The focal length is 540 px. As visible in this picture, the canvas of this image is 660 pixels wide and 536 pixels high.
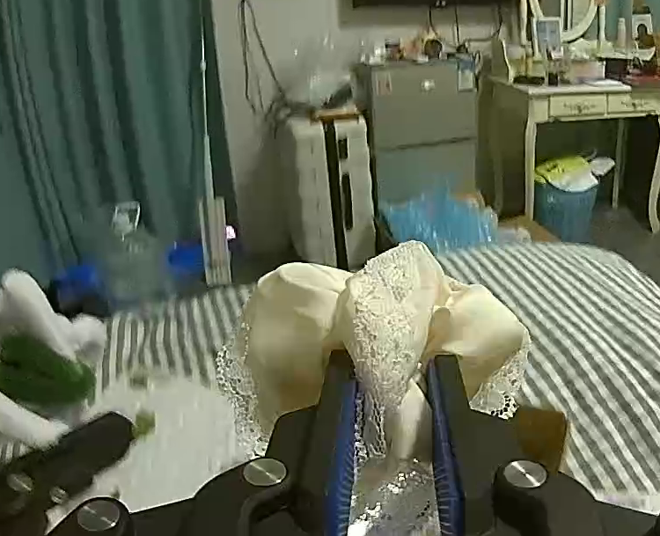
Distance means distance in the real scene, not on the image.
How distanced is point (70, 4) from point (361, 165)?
53.14 inches

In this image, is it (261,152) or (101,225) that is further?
(261,152)

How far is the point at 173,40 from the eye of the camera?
6.505 ft

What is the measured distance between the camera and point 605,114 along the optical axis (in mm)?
1888

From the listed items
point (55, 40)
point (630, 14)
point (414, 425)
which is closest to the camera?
point (414, 425)

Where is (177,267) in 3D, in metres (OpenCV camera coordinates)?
(-0.650, 0.002, 2.252)

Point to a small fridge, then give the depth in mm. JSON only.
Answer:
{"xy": [420, 130], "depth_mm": 1868}

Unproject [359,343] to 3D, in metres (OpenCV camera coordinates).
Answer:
(0.006, 0.017, 0.118)

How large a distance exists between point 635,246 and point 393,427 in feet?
7.523

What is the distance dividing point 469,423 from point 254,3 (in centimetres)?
213.3

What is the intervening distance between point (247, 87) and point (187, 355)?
1.663m

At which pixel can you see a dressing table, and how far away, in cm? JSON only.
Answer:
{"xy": [578, 113], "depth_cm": 187.2}

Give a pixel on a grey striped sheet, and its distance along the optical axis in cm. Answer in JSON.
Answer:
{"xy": [657, 385], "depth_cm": 48.9}

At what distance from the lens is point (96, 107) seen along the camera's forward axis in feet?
6.569

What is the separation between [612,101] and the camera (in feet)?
6.130

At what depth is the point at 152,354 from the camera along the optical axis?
0.630m

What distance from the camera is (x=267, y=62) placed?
6.643ft

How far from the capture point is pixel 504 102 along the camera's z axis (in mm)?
1989

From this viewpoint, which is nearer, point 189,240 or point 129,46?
point 129,46

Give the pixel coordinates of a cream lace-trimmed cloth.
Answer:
(385, 324)

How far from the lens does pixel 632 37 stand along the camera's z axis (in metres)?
2.014
